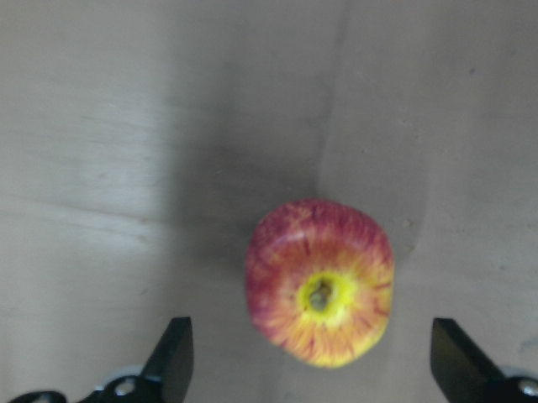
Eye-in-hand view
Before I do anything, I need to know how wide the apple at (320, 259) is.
7.2 centimeters
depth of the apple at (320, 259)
18.6 centimeters
